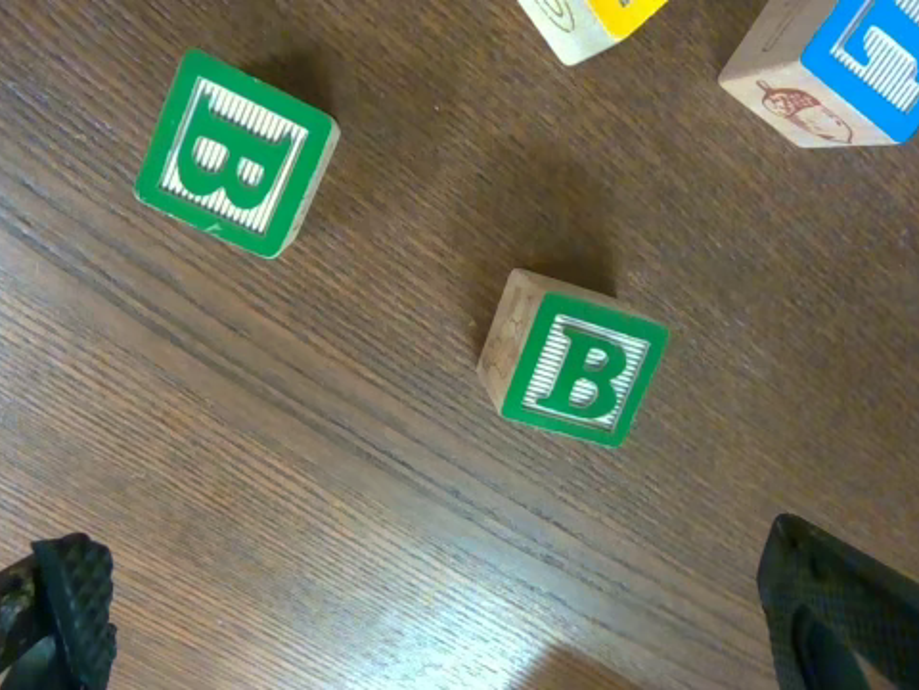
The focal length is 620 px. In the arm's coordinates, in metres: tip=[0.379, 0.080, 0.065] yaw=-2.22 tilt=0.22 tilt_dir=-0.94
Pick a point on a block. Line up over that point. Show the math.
Block: at (244, 142)
Where the gripper would land: (396, 405)
Error right in the picture ≈ -0.030 m
Error up in the picture ≈ 0.064 m
Picture right, in the arm's axes = (cos(yaw), sin(yaw)) = (cos(-2.22), sin(-2.22)) = (-0.605, -0.797)
Picture up, in the arm's axes = (-sin(yaw), cos(yaw)) = (0.797, -0.605)
Move = error right × picture right + error up × picture up = -0.030 × (-0.605, -0.797) + 0.064 × (0.797, -0.605) = (0.069, -0.015) m
Goal = tip + move = (0.379, 0.080) + (0.069, -0.015) = (0.448, 0.065) m
Length of the move = √(0.069² + (-0.015)²) = 0.071 m
Lined up to begin with (within 0.02 m)? 0.071 ≥ 0.02, so no
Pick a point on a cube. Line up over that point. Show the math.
Cube: at (843, 69)
Where the gripper would land: (396, 405)
Error right in the picture ≈ 0.087 m
Error up in the picture ≈ 0.080 m
Picture right, in the arm's axes = (cos(yaw), sin(yaw)) = (cos(-2.22), sin(-2.22)) = (-0.605, -0.797)
Picture up, in the arm's axes = (-sin(yaw), cos(yaw)) = (0.797, -0.605)
Move = error right × picture right + error up × picture up = 0.087 × (-0.605, -0.797) + 0.080 × (0.797, -0.605) = (0.011, -0.118) m
Goal = tip + move = (0.379, 0.080) + (0.011, -0.118) = (0.390, -0.038) m
Length of the move = √(0.011² + (-0.118)²) = 0.119 m
Lined up to begin with (within 0.02 m)? 0.119 ≥ 0.02, so no
